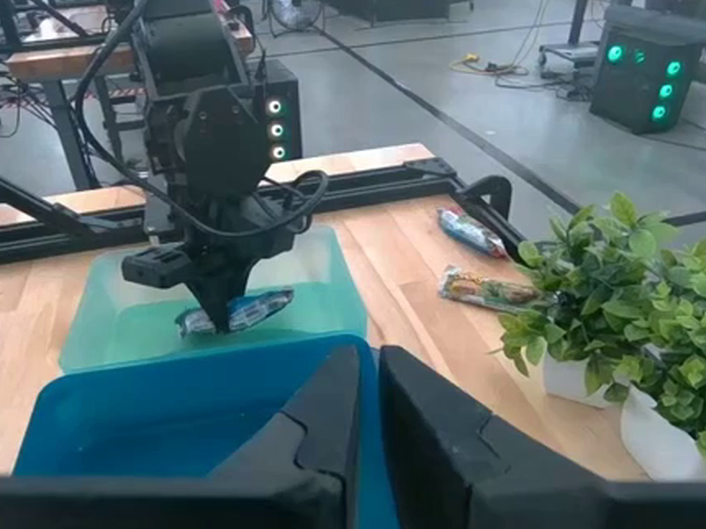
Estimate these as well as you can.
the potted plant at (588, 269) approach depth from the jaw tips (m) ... 0.275
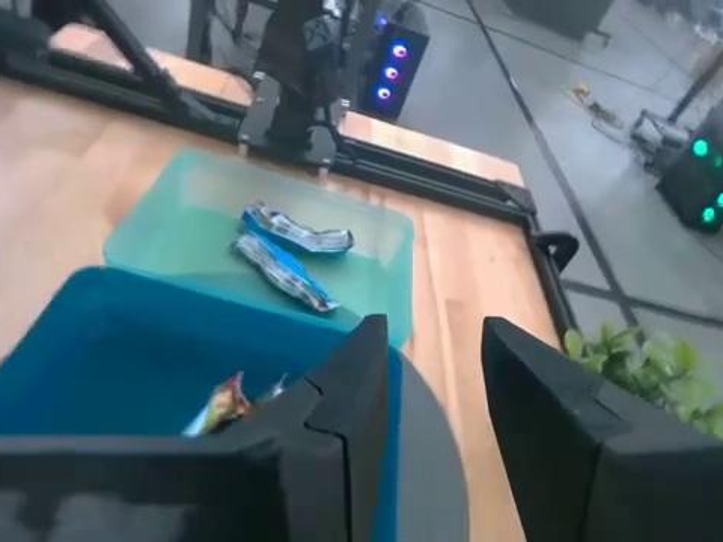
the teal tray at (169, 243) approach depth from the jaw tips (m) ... 0.370
